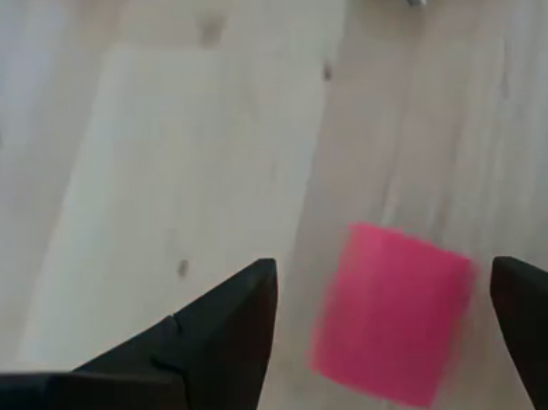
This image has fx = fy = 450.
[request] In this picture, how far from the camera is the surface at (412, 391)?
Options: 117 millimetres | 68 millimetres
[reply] 117 millimetres
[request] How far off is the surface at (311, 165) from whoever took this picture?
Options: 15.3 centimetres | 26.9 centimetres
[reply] 15.3 centimetres
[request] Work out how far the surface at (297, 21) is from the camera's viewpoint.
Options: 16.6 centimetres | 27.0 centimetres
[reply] 16.6 centimetres
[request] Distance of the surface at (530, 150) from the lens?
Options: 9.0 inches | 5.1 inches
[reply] 5.1 inches
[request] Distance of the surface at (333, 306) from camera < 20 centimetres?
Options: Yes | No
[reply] Yes
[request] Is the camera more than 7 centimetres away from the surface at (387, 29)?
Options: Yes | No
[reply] Yes
